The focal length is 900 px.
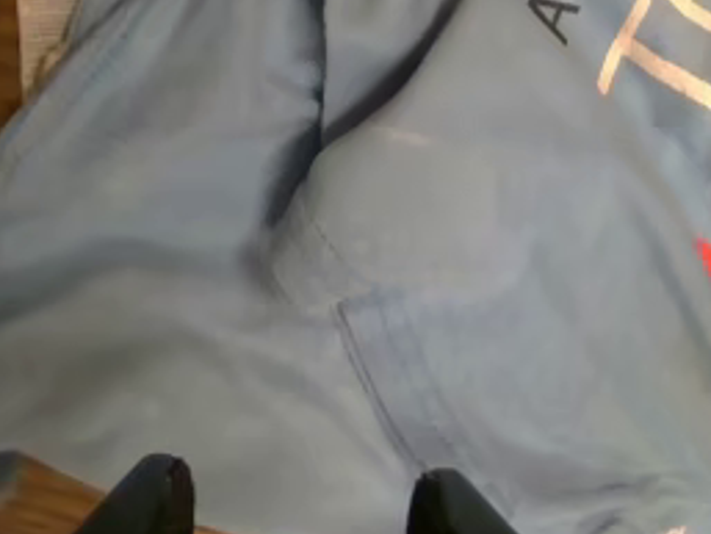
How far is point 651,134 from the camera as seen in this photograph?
0.807ft

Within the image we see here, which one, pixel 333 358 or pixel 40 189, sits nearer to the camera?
pixel 40 189

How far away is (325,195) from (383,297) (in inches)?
1.22

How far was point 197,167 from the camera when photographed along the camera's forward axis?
0.223m

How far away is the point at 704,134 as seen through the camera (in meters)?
0.249

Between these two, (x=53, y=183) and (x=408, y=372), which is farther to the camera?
(x=408, y=372)

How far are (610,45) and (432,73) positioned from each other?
5.0 cm

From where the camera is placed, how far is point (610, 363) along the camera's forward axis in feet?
0.828

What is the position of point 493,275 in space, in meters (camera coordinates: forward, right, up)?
(0.242, 0.036, -0.002)

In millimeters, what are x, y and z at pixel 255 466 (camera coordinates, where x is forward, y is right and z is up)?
(237, -26, -51)

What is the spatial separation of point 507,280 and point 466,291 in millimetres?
12

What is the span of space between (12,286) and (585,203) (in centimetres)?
15.0

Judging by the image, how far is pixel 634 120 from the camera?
9.62 inches

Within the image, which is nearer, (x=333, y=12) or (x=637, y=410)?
(x=333, y=12)

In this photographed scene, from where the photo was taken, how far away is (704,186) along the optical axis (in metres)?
0.251

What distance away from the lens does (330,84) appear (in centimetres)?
22.7

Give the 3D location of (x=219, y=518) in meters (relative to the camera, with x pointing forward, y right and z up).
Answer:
(0.237, -0.035, -0.065)

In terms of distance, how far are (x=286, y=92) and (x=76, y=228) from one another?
0.063 metres

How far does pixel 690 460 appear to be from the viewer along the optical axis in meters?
0.261

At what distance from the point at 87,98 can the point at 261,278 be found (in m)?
0.063

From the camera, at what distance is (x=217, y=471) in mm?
235
